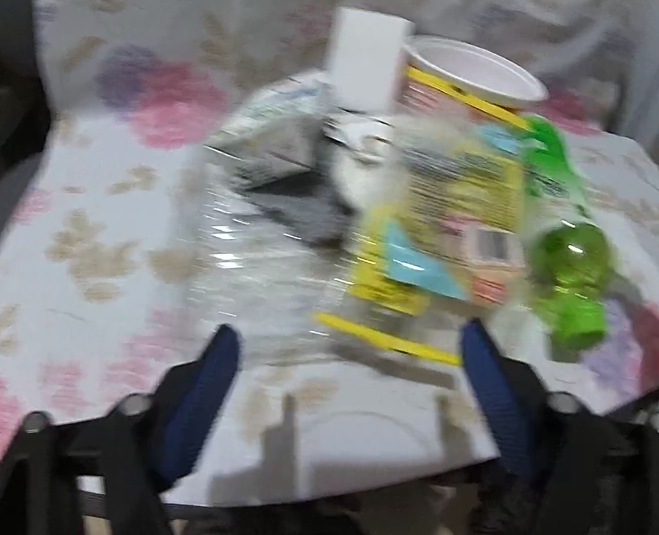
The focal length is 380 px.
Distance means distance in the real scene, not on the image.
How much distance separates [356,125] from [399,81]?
120 millimetres

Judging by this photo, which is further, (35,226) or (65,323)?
(35,226)

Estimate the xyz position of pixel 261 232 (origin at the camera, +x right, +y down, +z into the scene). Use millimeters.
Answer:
(-48, -24, 261)

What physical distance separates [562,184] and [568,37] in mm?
291

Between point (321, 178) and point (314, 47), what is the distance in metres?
0.194

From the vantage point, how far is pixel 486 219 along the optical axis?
0.682ft

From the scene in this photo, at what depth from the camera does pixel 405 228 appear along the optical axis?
0.633 feet

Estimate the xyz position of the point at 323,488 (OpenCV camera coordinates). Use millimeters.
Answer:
(-4, 113, 170)

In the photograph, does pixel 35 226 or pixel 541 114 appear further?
pixel 541 114

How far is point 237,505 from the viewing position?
0.160 m

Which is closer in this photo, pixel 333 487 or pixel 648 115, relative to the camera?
pixel 333 487

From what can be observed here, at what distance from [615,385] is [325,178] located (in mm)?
247

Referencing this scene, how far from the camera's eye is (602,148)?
37.1 centimetres

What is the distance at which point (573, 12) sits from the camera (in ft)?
1.017

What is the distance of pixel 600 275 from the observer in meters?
0.197

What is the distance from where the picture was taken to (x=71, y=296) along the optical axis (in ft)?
0.752

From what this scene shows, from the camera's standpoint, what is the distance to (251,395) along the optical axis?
0.192 m

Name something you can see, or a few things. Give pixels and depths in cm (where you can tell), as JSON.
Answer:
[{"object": "white cup", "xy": [472, 77]}, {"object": "yellow wrapper", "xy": [463, 184], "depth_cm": 21.5}]
